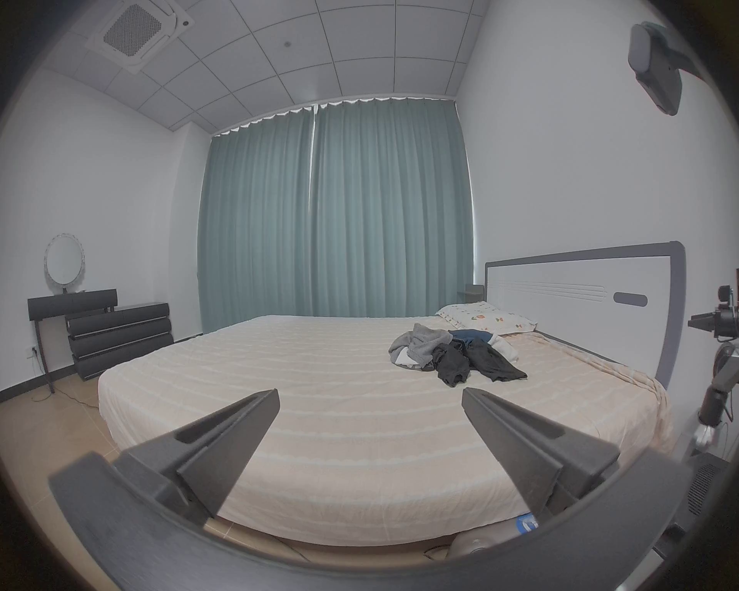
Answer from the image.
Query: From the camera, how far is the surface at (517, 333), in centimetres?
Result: 96.3 cm
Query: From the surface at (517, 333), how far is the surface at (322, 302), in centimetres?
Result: 171.2 cm
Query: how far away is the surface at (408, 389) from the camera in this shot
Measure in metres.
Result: 0.559 m
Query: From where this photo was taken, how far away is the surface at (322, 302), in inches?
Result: 80.2 in
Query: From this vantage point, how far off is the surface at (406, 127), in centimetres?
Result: 179.2 cm
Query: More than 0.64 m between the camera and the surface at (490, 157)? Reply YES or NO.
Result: YES
